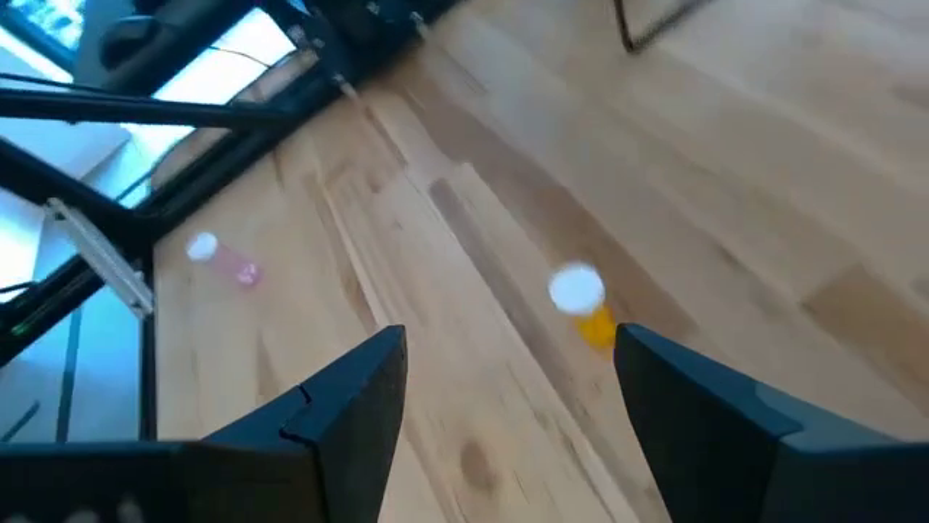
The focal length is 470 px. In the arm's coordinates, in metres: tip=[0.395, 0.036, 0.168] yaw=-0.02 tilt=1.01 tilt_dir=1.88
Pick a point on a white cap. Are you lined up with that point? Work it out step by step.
White cap: pixel (575, 285)
Going straight down, the gripper lands at: (650, 465)
Gap right in the image ~ -0.012 m
Gap up in the image ~ 0.077 m
Image right, in the arm's axes = (cos(yaw), sin(yaw)) = (cos(-0.02), sin(-0.02)) = (1.000, -0.020)
Image up, in the arm's axes = (-sin(yaw), cos(yaw)) = (0.020, 1.000)
Move = gap right * image right + gap up * image up = -0.012 * (1.000, -0.020) + 0.077 * (0.020, 1.000) = (-0.010, 0.077) m
New position = tip + move = (0.395, 0.036) + (-0.010, 0.077) = (0.385, 0.113) m
Length of the move = sqrt((-0.010)**2 + 0.077**2) = 0.078 m
Lined up (within 0.02 m)? 0.078 >= 0.02, so no
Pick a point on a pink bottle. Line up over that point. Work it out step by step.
Pink bottle: pixel (208, 252)
Going straight down, the gripper lands at: (650, 465)
Gap right in the image ~ -0.320 m
Gap up in the image ~ 0.182 m
Image right, in the arm's axes = (cos(yaw), sin(yaw)) = (cos(-0.02), sin(-0.02)) = (1.000, -0.020)
Image up, in the arm's axes = (-sin(yaw), cos(yaw)) = (0.020, 1.000)
Move = gap right * image right + gap up * image up = -0.320 * (1.000, -0.020) + 0.182 * (0.020, 1.000) = (-0.316, 0.188) m
New position = tip + move = (0.395, 0.036) + (-0.316, 0.188) = (0.079, 0.224) m
Length of the move = sqrt((-0.316)**2 + 0.188**2) = 0.368 m
Lined up to begin with (within 0.02 m)? 0.368 >= 0.02, so no
